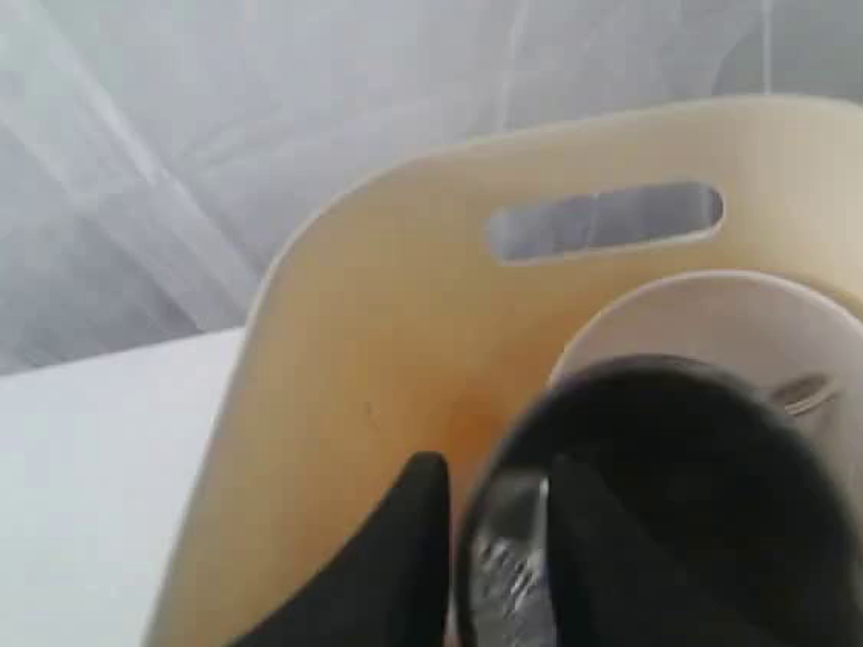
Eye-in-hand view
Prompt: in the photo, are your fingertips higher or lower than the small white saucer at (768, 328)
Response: lower

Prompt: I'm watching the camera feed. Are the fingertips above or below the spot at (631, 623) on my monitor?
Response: above

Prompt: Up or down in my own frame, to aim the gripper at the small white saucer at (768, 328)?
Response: down

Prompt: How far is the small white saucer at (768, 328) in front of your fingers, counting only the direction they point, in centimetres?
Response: 12 centimetres

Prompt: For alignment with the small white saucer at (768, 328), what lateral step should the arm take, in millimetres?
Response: right 88 millimetres

